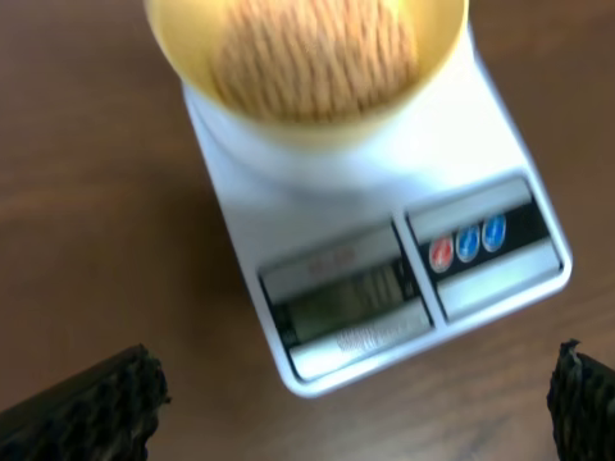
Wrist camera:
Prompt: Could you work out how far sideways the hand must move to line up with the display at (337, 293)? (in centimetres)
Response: Left 1.0 centimetres.

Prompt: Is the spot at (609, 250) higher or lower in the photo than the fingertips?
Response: Higher.

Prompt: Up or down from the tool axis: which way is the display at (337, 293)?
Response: Down.

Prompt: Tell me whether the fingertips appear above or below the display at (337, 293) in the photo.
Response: Below.

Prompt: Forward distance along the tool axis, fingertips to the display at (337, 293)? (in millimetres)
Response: 88 millimetres.

